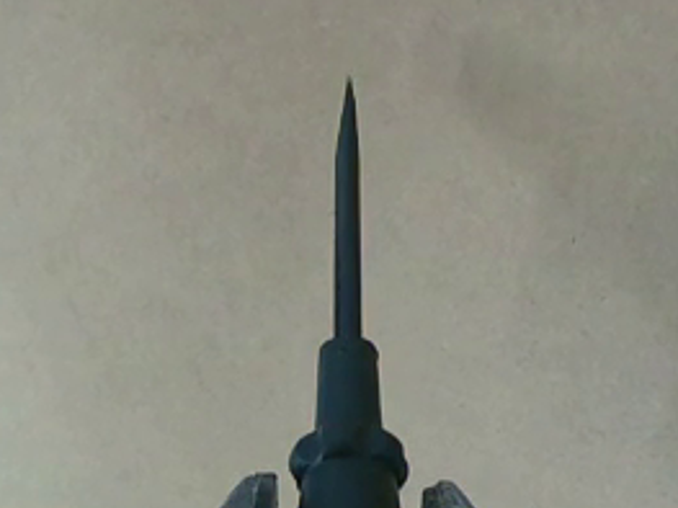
Is the spot at pixel (x=220, y=96) more in the foreground than the spot at pixel (x=614, y=403)? Yes or no? -> No
Quick one: depth of the spot at pixel (x=88, y=83) (mm)? A rough figure will do. Digits only. -> 305
Is the distance from the camera to the spot at pixel (x=583, y=81) greater than the distance to the spot at pixel (x=243, y=132)? Yes or no? -> No
What's the distance to the spot at pixel (x=666, y=388) from the camera position (mm)? A rough figure will do. Digits only. -> 180
Quick one: depth of the spot at pixel (x=578, y=431) (mm)? A rough figure will do. Digits only. -> 193
How far does the spot at pixel (x=243, y=132) sit from the spot at pixel (x=88, y=83) (mm)? A rough figure will do. Digits only. -> 70
